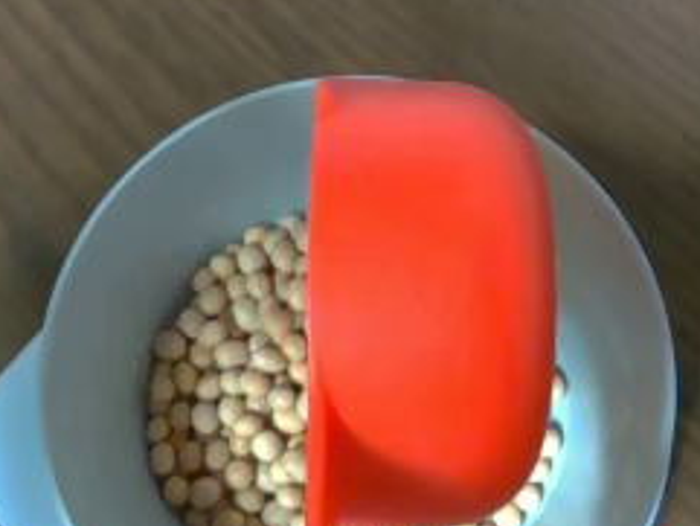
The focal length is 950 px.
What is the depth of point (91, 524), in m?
0.18
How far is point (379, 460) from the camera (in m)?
0.10
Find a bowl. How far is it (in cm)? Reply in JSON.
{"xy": [216, 178], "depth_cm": 20.1}
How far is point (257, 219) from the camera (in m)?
0.22
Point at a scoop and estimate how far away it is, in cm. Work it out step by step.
Pixel: (431, 286)
Endpoints: (311, 371), (549, 374)
Span in the image = sqrt((549 - 311)^2 + (374 - 371)^2) = 238 px
Real span: about 2.5 cm
Distance = focal length * real span / span in the image = 950 * 2.5 / 238 = 10.0 cm
